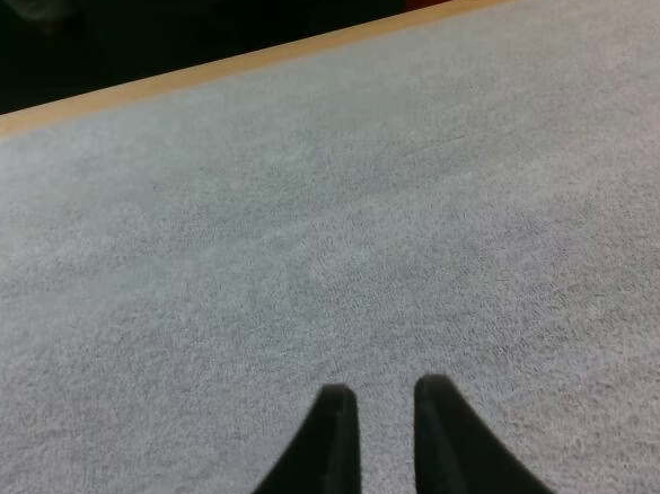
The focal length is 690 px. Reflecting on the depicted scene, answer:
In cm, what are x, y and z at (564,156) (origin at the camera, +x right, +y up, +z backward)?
(10.9, 4.2, -32.0)

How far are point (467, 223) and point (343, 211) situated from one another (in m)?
0.057

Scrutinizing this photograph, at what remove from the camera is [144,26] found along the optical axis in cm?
60.9

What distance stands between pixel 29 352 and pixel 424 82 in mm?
245

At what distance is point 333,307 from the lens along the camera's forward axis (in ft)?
0.876

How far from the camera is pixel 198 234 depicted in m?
0.317

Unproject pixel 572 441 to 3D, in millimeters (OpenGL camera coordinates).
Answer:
(74, -60, -209)

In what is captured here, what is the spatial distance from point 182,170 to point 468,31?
199 millimetres

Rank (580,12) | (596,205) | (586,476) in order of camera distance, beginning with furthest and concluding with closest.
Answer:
(580,12), (596,205), (586,476)

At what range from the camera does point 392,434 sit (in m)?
0.221

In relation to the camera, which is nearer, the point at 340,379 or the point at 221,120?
the point at 340,379

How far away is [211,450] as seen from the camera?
22.8cm

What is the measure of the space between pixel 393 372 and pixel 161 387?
0.085m

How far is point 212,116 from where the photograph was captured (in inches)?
15.63

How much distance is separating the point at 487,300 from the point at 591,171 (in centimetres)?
9.6

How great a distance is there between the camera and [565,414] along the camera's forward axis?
0.709 ft

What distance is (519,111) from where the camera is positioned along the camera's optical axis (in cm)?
35.2

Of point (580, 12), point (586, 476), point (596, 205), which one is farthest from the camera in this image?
point (580, 12)

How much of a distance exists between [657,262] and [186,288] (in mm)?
189

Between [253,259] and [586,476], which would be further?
[253,259]

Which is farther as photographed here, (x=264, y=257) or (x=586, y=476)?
(x=264, y=257)

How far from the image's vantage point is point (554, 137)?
332mm

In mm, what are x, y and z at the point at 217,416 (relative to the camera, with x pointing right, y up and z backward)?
(-39, -59, -238)
